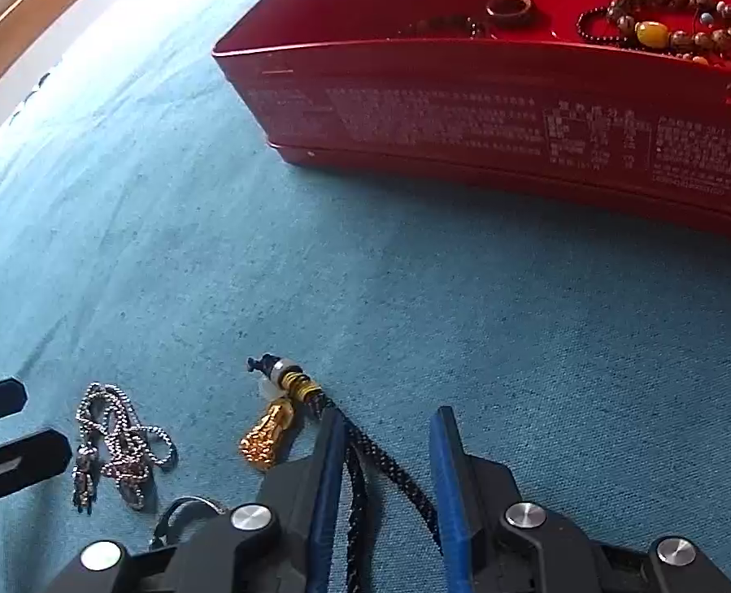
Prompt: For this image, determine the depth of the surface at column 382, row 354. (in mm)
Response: 168 millimeters or so.

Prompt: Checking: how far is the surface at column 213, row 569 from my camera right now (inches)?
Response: Approximately 2.5 inches.

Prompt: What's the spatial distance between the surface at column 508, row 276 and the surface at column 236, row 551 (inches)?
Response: The distance is about 5.0 inches.

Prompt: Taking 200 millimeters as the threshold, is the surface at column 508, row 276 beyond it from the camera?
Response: no

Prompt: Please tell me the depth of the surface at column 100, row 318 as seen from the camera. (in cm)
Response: 23.6 centimeters from the camera.

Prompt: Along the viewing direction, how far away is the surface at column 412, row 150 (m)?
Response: I'd estimate 0.187 meters.

